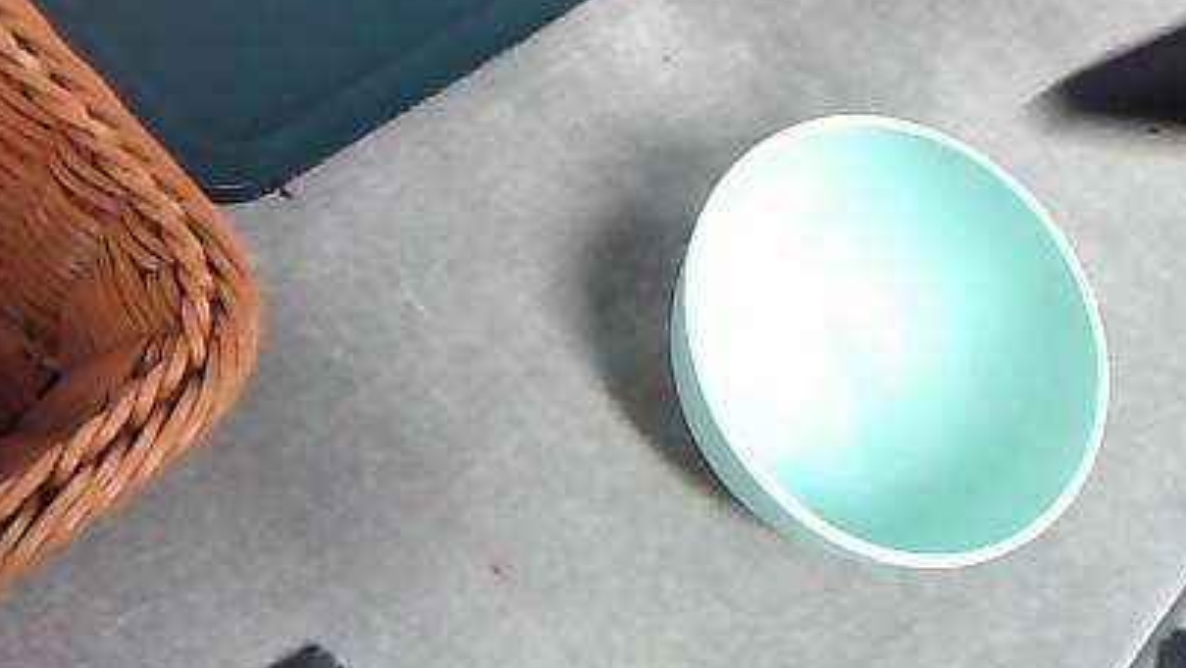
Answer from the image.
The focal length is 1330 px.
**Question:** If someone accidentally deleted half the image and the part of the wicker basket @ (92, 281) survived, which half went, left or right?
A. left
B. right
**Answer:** B.

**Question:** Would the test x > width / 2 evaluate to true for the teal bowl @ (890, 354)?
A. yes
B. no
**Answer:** A.

